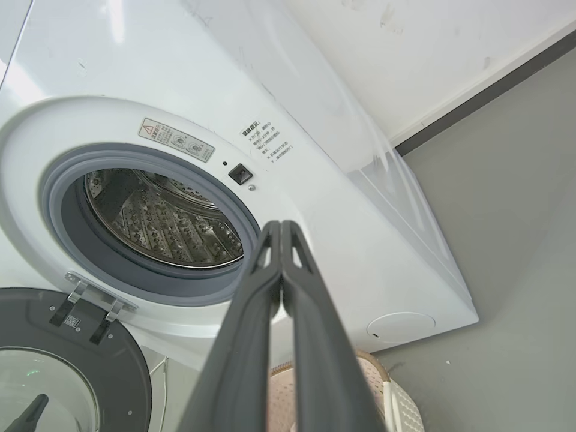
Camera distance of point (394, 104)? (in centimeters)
85.4 cm
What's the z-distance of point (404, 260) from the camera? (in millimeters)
414 mm
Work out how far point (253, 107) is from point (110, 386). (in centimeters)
57.7 cm
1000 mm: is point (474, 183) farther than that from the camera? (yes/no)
no
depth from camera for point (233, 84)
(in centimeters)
26.9 cm
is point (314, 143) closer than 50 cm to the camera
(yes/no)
yes
